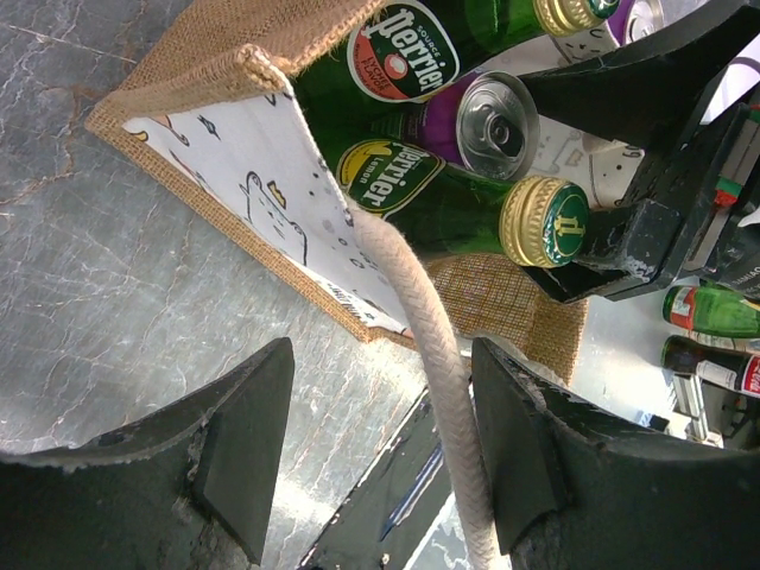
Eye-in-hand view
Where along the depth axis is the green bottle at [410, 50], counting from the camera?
166 mm.
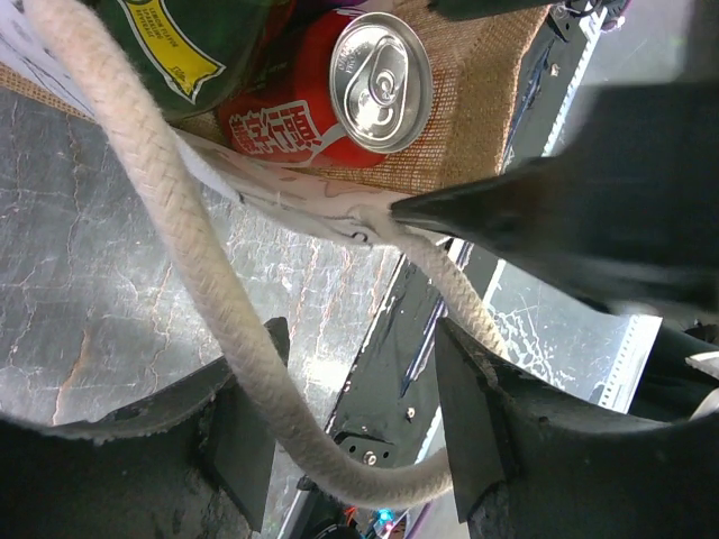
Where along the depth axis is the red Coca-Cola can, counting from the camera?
167 mm.
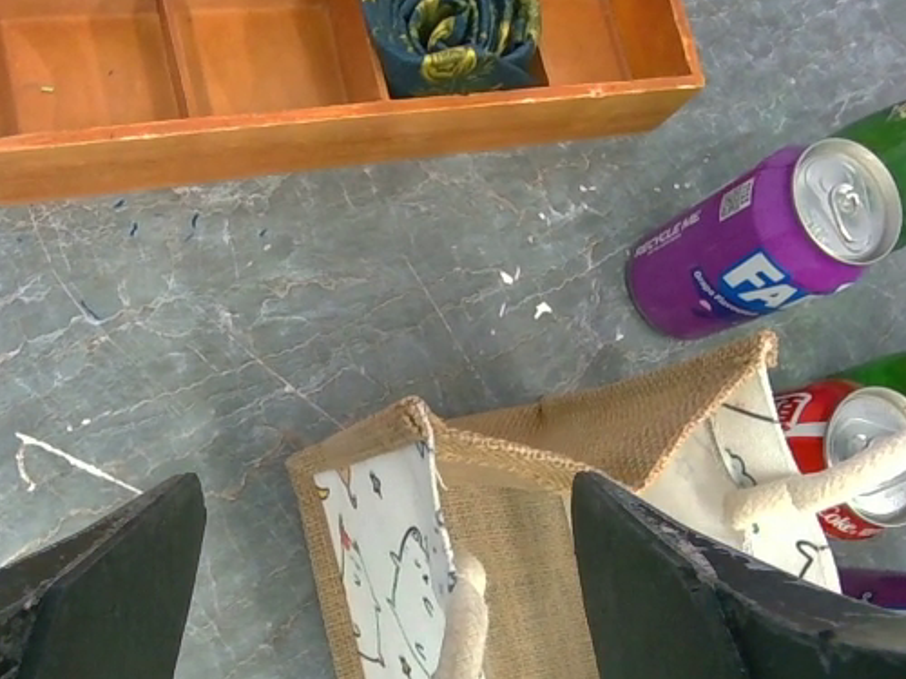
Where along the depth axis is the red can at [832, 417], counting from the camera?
265 mm.
